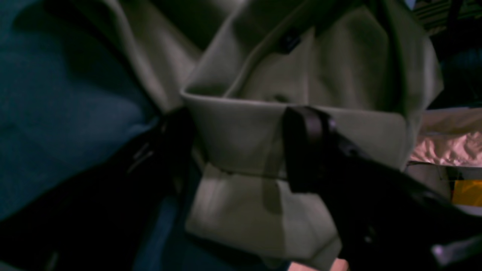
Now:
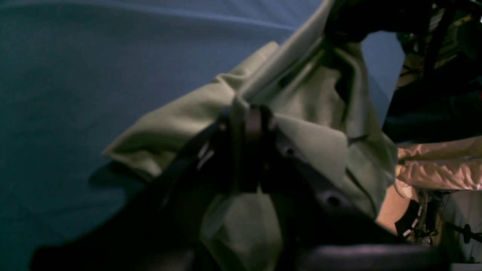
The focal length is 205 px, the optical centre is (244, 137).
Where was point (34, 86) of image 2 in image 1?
out of view
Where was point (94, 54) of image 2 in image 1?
out of view
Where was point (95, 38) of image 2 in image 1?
out of view
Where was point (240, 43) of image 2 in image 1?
out of view
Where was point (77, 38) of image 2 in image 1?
out of view
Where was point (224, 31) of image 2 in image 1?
out of view
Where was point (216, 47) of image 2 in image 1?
out of view
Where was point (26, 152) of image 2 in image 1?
out of view
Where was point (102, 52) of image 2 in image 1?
out of view
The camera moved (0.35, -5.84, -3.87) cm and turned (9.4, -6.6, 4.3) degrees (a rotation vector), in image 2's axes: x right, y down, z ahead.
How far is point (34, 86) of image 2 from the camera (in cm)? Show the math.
In image 1: out of view, so can't triangulate
Depth by eye ≈ 13.3 cm
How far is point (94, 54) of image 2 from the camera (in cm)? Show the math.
In image 1: out of view, so can't triangulate
Depth by eye ≈ 15.3 cm
